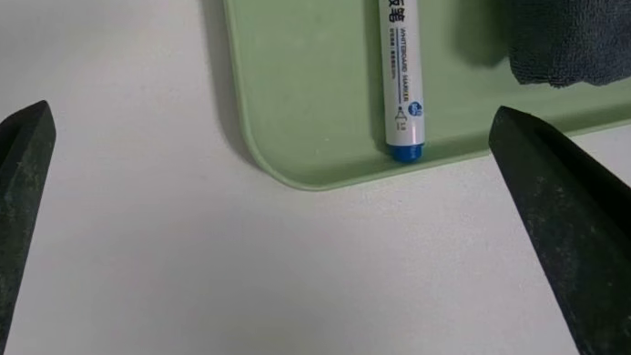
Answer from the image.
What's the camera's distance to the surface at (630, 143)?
0.330 m
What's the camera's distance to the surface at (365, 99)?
0.264 m
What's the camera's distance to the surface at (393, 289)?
0.294 m
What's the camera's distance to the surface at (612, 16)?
0.242 m
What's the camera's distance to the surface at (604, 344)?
0.097 m
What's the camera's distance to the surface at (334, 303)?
0.283 m
